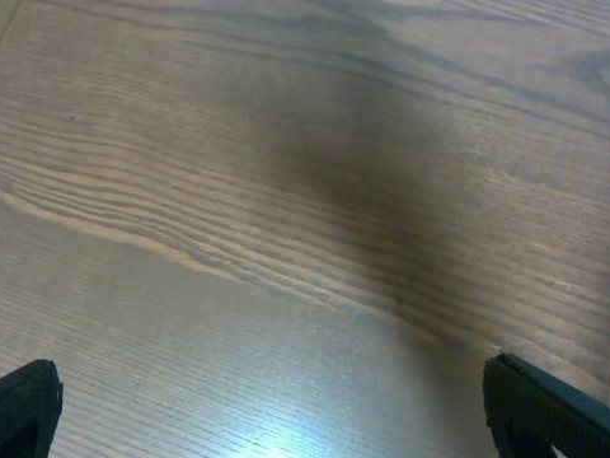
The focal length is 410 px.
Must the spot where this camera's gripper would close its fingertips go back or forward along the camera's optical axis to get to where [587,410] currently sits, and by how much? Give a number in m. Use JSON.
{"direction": "back", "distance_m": 0.025}

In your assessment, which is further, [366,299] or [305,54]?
[305,54]

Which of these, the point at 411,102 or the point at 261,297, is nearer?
the point at 261,297

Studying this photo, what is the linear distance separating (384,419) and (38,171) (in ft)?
1.143

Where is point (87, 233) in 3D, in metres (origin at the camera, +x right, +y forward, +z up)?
(-0.182, 0.334, -0.004)

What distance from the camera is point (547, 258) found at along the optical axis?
32.3 cm

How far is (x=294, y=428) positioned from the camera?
0.298m

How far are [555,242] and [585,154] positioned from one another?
7.9 centimetres

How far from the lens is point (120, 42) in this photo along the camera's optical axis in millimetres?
375

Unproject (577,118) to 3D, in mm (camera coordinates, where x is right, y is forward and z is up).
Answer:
(224, 349, 91)

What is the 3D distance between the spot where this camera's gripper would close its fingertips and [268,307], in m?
0.226

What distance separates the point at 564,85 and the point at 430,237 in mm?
178

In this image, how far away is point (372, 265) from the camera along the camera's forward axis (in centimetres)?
32.4

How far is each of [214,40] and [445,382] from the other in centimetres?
34.7

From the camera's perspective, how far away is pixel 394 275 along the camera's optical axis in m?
0.322

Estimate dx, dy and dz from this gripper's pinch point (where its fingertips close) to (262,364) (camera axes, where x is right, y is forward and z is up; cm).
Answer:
(-2.6, 21.4, -6.8)

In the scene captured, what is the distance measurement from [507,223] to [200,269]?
0.245 meters

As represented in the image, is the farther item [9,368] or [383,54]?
[383,54]

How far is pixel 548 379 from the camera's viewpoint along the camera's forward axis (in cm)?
8.1

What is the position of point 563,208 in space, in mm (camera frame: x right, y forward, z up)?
(203, 332, 16)

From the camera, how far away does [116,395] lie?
0.305 m

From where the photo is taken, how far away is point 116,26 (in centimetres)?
37.9

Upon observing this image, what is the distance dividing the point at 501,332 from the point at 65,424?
1.097ft

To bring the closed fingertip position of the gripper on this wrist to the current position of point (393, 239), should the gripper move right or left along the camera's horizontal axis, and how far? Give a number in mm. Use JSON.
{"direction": "right", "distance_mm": 75}

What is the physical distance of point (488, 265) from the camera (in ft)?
1.060

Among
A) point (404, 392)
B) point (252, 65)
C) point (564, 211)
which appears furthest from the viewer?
point (252, 65)

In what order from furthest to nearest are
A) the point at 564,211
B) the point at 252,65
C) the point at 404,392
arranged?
the point at 252,65 → the point at 564,211 → the point at 404,392
